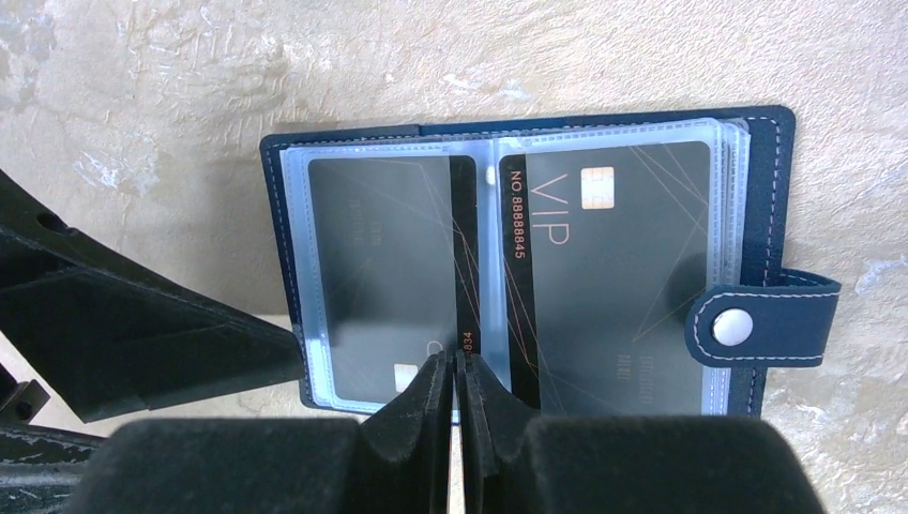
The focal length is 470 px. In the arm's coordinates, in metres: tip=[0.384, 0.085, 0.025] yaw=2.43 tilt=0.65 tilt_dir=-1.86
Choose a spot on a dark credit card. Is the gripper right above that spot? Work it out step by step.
Dark credit card: at (392, 203)
Spot straight below the gripper: (458, 343)
Offset right in the picture ≈ -0.021 m
Offset up in the picture ≈ 0.044 m
Picture right, in the arm's axes = (cos(yaw), sin(yaw)) = (cos(2.43), sin(2.43)) = (-0.757, 0.653)
Picture up, in the arm's axes = (-sin(yaw), cos(yaw)) = (-0.653, -0.757)
Move = offset right * picture right + offset up * picture up = -0.021 * (-0.757, 0.653) + 0.044 * (-0.653, -0.757) = (-0.013, -0.047) m
Goal = tip + move = (0.384, 0.085) + (-0.013, -0.047) = (0.371, 0.038) m
Length of the move = sqrt((-0.013)^2 + (-0.047)^2) = 0.049 m
Lined up (within 0.02 m)? 0.049 >= 0.02, so no
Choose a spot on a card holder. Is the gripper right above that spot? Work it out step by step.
Card holder: at (773, 288)
Spot straight below the gripper: (458, 343)
Offset right in the picture ≈ 0.082 m
Offset up in the picture ≈ 0.029 m
Picture right, in the arm's axes = (cos(yaw), sin(yaw)) = (cos(2.43), sin(2.43)) = (-0.757, 0.653)
Picture up, in the arm's axes = (-sin(yaw), cos(yaw)) = (-0.653, -0.757)
Move = offset right * picture right + offset up * picture up = 0.082 * (-0.757, 0.653) + 0.029 * (-0.653, -0.757) = (-0.081, 0.032) m
Goal = tip + move = (0.384, 0.085) + (-0.081, 0.032) = (0.303, 0.117) m
Length of the move = sqrt((-0.081)^2 + 0.032^2) = 0.087 m
Lined up (within 0.02 m)? 0.087 >= 0.02, so no
